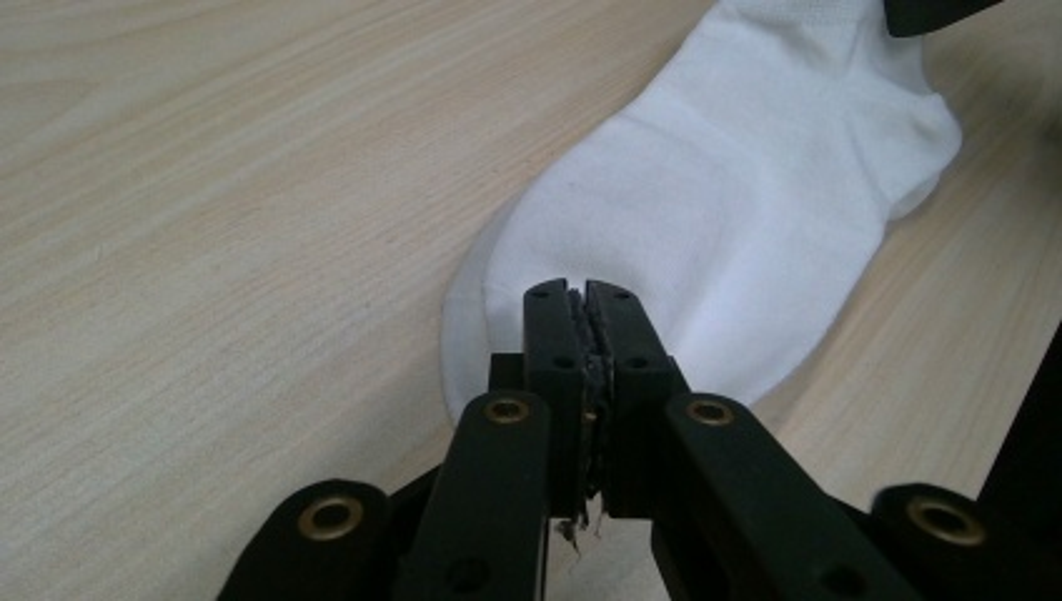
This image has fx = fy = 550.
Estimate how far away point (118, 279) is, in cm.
12.4
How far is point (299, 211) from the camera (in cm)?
14.1
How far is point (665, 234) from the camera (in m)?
0.138
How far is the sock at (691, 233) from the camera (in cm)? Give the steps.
Actual span ≈ 8.6 cm
Endpoints: (594, 132), (808, 354)
Span in pixels = √((808 − 594)² + (354 − 132)²) = 308 px
Depth = focal length × actual span / span in pixels = 550 × 8.6 / 308 = 15.4 cm
